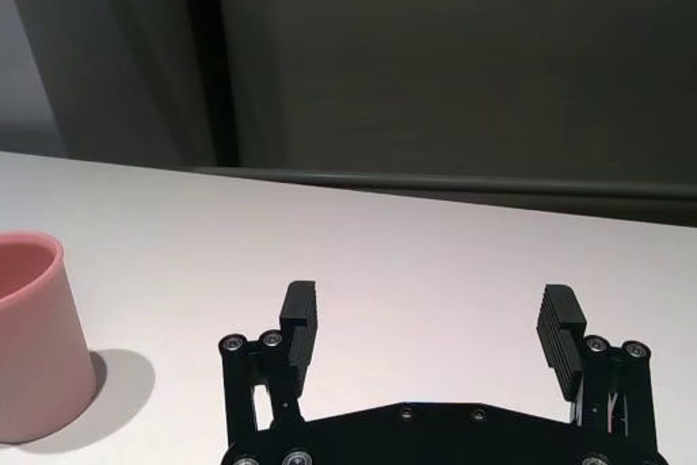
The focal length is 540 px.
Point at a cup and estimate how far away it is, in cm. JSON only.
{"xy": [11, 335], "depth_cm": 22.7}
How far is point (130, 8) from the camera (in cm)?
73.6
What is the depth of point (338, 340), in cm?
32.0
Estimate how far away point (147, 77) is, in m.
0.788
